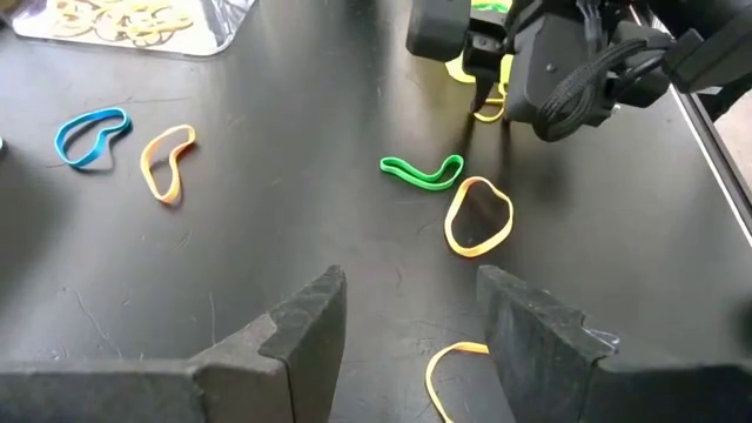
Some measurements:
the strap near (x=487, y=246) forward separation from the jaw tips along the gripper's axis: 149 mm.
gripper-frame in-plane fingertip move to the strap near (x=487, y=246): 65 mm to the right and 57 mm down.
